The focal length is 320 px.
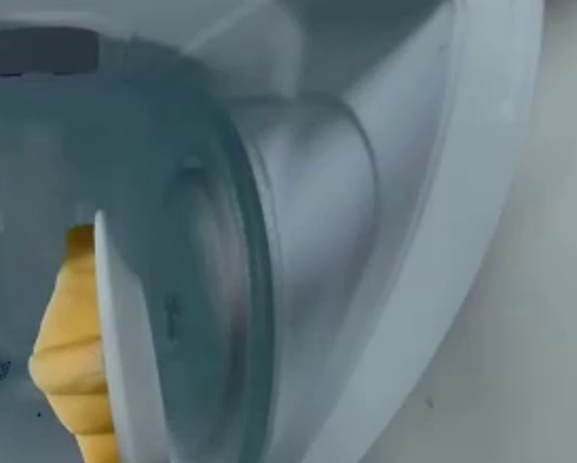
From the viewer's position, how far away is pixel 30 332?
0.787 ft

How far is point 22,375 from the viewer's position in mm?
230

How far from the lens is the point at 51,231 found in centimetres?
22.8

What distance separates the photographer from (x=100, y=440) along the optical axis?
73 mm

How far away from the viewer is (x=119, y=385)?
7.1 cm

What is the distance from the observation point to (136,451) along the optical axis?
0.07 meters

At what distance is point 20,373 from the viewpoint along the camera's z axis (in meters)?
0.23

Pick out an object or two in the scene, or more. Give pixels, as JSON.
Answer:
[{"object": "white plate", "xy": [125, 360]}]
